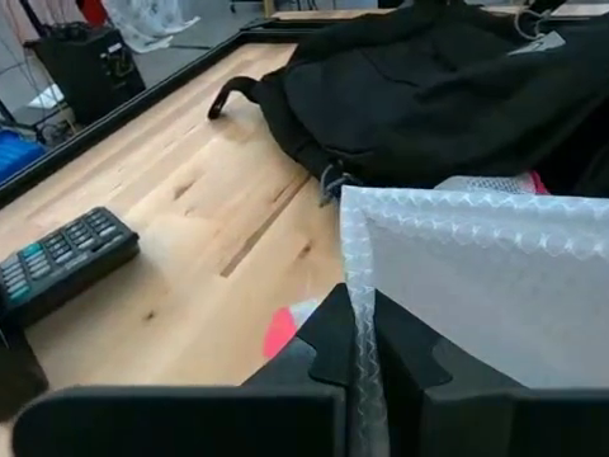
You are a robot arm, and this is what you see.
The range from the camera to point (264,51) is 30.4 inches.
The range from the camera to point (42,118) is 108.1 inches.
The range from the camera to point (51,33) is 93.4 inches.
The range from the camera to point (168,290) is 14.4 inches.
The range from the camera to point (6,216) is 20.1 inches.
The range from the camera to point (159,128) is 23.9 inches.
